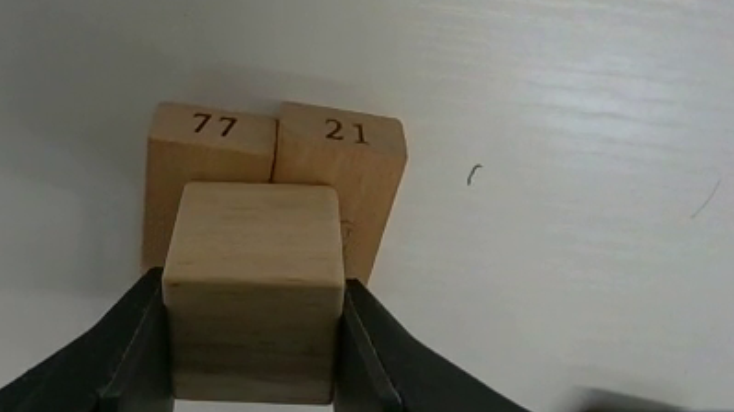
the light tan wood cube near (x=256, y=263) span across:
2.9 cm.
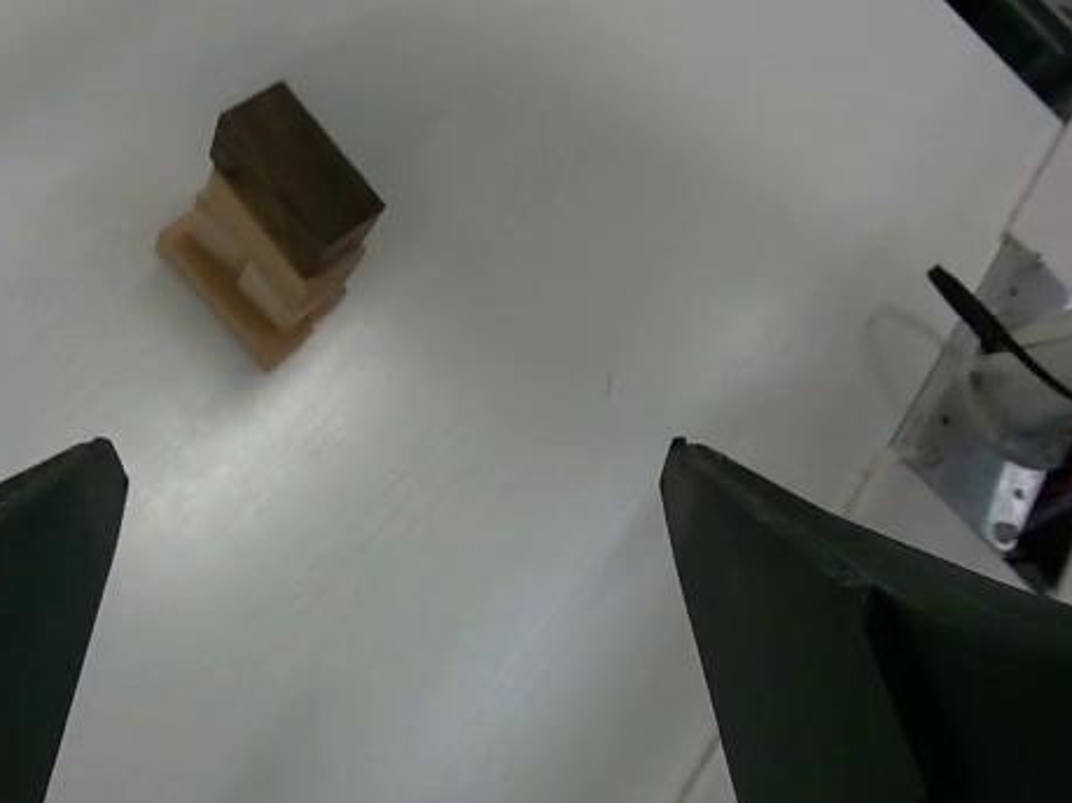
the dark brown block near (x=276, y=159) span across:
4.1 cm.
